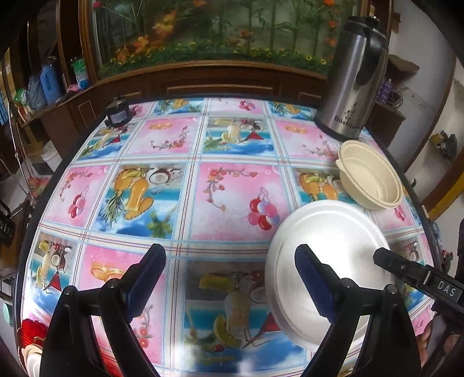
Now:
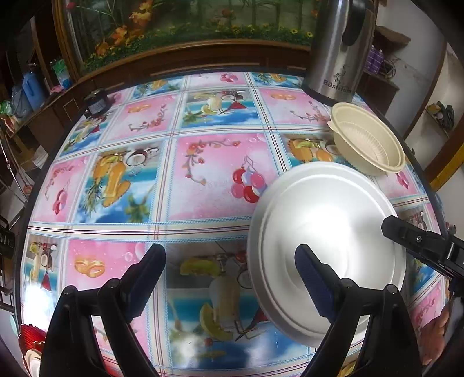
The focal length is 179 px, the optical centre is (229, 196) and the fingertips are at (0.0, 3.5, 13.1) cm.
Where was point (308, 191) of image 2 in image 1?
[315, 224]
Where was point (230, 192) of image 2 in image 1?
[246, 219]
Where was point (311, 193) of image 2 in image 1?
[318, 226]
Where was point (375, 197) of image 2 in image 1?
[371, 231]
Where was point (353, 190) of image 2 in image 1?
[352, 225]
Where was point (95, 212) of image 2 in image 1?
[116, 223]
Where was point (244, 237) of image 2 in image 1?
[258, 259]
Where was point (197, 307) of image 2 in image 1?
[212, 317]
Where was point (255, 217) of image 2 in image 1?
[272, 246]
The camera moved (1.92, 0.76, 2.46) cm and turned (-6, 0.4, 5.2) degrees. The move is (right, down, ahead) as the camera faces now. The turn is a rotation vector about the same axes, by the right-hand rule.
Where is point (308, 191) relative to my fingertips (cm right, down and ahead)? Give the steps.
Match in image 1: (315, 224)
Lens distortion: small
Without the rotation = (315, 224) rotated by (6, -0.4, -5.2) degrees = (314, 197)
Shift in x = 314 − 308 = 6 px, too small to triangulate
Depth ≈ 13.8 cm
Right of the camera ≈ 6.5 cm
Down from the camera ≈ -0.4 cm
From the fingertips = (right, down, depth) − fingertips = (6.5, -0.4, 13.8) − (0.0, 3.5, 13.1) = (6.5, -3.9, 0.7) cm
Would the fingertips close on that exact spot? no
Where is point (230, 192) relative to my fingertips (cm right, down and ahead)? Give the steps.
Match in image 1: (246, 219)
Lens distortion: small
Without the rotation = (246, 219) rotated by (6, -0.4, -5.2) degrees = (246, 199)
Shift in x = 246 − 230 = 16 px
Pixels from centre = 246 − 229 = 17 px
Depth = (focal length × move right − pixels from centre × move ahead) / shift = (179 × 1.92 − 17 × 2.46) / 16 = (343.68 − 41.82) / 16 = 301.86 / 16 = 18.9 cm
Right of the camera = (x − centre x) × depth / focal length = (230 − 229) × 18.9 / 179 = 0.1 cm
Down from the camera = (y − centre y) × depth / focal length = (192 − 196) × 18.9 / 179 = -0.4 cm
From the fingertips = (right, down, depth) − fingertips = (0.1, -0.4, 18.9) − (0.0, 3.5, 13.1) = (0.1, -3.9, 5.8) cm
Would the fingertips close on that exact spot? no
